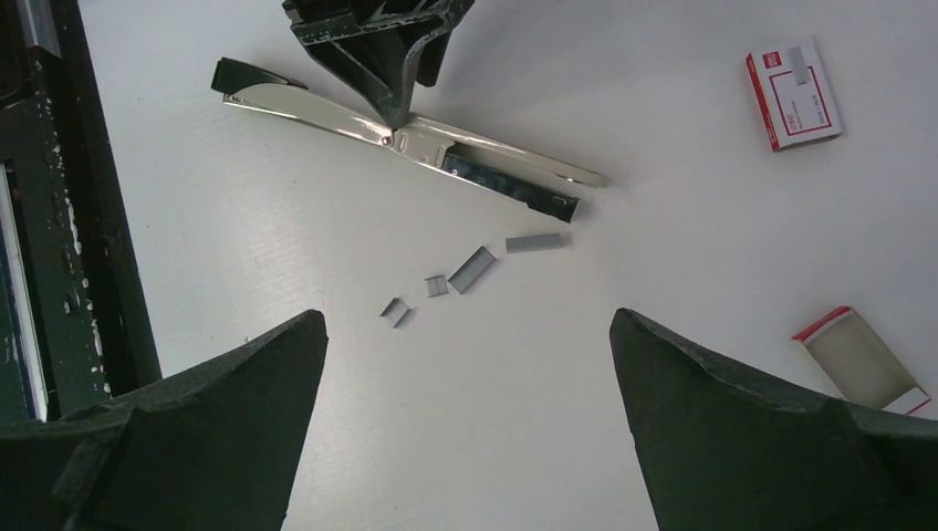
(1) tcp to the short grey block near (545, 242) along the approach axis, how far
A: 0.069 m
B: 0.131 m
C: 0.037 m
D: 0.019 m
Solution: B
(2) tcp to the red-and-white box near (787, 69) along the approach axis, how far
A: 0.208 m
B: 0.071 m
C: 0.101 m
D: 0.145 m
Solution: A
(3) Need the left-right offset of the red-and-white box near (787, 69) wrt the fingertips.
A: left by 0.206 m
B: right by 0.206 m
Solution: B
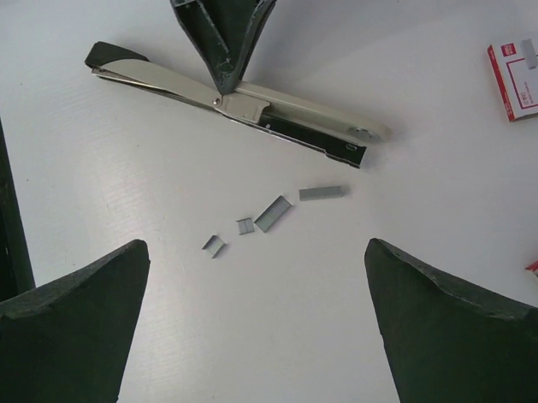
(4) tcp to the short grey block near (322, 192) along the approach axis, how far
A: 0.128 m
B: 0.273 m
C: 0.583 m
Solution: A
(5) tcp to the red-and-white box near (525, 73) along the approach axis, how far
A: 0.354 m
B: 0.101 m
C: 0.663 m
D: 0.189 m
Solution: D
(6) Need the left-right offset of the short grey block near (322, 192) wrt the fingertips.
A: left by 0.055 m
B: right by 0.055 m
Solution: B
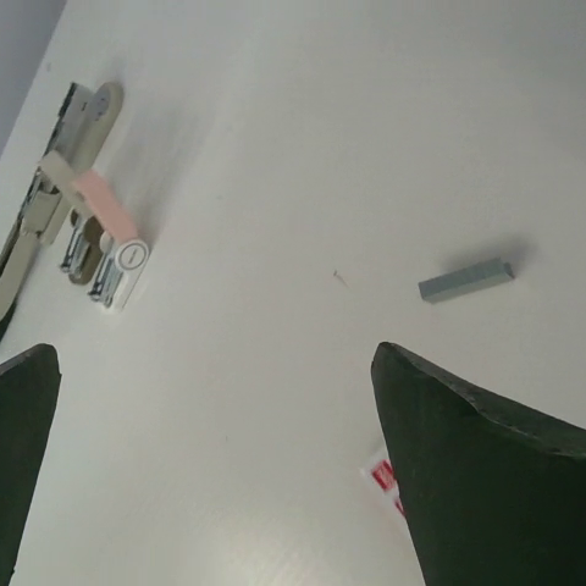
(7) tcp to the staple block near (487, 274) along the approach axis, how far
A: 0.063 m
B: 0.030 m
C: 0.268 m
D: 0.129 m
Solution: A
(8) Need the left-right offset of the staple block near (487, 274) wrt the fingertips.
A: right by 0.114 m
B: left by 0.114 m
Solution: A
